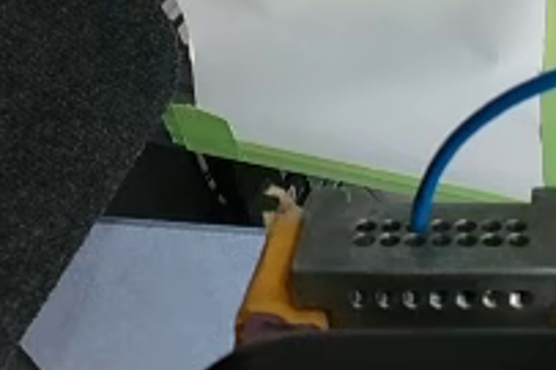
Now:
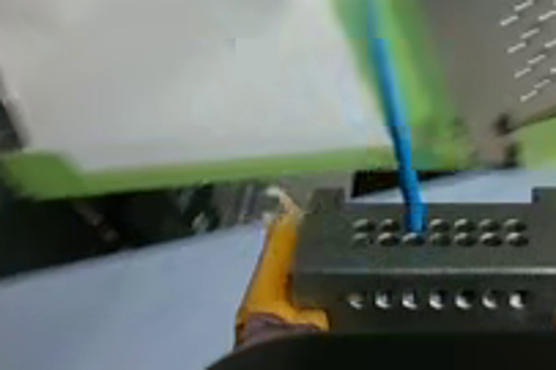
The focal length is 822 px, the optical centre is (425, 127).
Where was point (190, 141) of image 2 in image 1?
[348, 144]
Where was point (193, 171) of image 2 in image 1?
[332, 168]
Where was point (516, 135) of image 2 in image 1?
out of view
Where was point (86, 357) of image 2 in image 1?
[187, 310]
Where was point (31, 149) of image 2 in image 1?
[198, 107]
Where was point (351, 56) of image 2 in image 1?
[539, 119]
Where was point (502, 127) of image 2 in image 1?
out of view
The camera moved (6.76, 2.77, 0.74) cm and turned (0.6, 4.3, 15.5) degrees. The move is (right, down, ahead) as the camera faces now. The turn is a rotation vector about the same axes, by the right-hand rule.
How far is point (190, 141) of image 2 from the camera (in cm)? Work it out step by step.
Match in image 1: (348, 144)
Lens distortion: small
Corrected for the turn = (348, 144) rotated by (-0.6, -4.3, -15.5) degrees = (295, 181)
Shift in x = 295 - 190 = 105 px
Pixels from centre = 295 - 425 = -130 px
Depth = (focal length * move right - pixels from centre * move ahead) / shift = (822 * 6.76 - (-130) * 0.74) / 105 = (5556.72 - (-96.2)) / 105 = 5652.92 / 105 = 53.8 cm
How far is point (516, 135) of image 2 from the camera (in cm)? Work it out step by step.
Match in image 1: out of view, so can't triangulate
Estimated depth: about 49.4 cm
